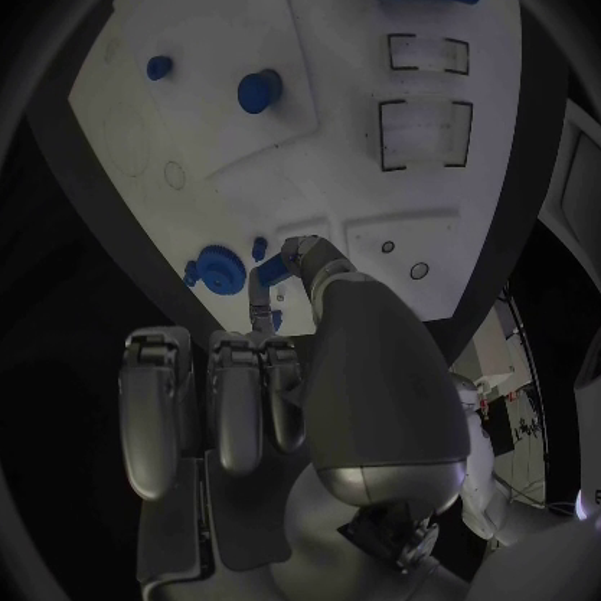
depth of the spot at pixel 405,166
Reply in plain English. It's roughly 114 millimetres from the lens.
How far into the scene is the spot at pixel 433,199, counting from the camera? Reply in plain English. Roughly 142 millimetres from the viewpoint.
So how far away from us is the spot at pixel 183,141 in this picture? Reply in plain English. The depth is 120 millimetres.
Which has the lower depth value, the spot at pixel 170,257 or the spot at pixel 188,139? Reply in plain English. The spot at pixel 188,139 is closest.
